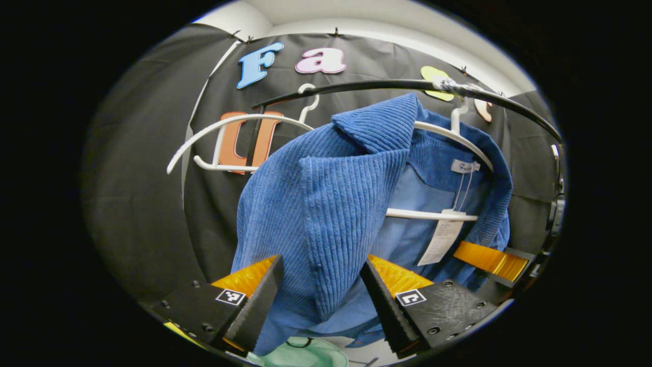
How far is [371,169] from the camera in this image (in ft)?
0.300

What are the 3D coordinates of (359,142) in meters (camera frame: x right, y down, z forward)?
(0.021, -0.031, 0.094)

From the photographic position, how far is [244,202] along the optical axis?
122 mm

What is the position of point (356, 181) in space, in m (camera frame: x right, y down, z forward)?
(0.018, -0.004, 0.090)

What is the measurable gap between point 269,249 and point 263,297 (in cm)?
4.7

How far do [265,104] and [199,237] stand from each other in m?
0.821

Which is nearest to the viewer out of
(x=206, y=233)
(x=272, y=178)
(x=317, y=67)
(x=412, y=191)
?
(x=272, y=178)

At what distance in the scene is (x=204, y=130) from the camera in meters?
0.128

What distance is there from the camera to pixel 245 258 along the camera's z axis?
115 millimetres

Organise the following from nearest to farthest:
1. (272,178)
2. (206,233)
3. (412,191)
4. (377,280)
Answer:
1. (377,280)
2. (272,178)
3. (412,191)
4. (206,233)

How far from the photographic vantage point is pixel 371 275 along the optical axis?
3.69 inches

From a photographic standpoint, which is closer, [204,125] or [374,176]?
[374,176]

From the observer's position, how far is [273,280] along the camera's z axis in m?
0.091

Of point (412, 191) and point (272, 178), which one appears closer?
point (272, 178)

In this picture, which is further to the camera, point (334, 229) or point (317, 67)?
point (317, 67)

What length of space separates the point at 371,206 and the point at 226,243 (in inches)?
32.86

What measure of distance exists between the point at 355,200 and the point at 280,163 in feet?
0.192

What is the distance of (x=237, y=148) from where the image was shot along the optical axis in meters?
0.545

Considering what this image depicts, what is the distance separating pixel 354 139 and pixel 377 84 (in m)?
0.140

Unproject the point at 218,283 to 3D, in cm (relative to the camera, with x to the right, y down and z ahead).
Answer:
(-6.7, 6.9, 6.8)

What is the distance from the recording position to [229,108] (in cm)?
53.0

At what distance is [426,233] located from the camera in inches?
5.72

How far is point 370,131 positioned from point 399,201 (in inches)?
2.90
